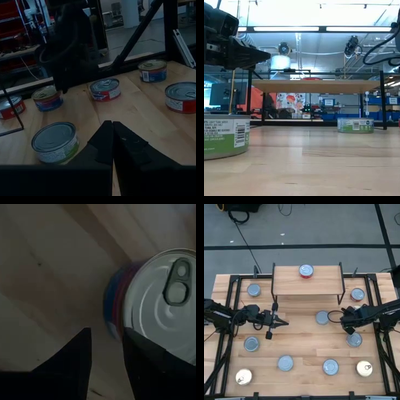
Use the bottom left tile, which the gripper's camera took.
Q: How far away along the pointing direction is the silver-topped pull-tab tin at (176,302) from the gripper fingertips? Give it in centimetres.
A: 1.3 centimetres more.
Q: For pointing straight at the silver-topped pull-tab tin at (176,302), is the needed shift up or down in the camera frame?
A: Shift up, then it points at the silver-topped pull-tab tin at (176,302).
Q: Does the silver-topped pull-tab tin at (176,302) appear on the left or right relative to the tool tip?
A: The silver-topped pull-tab tin at (176,302)? right.
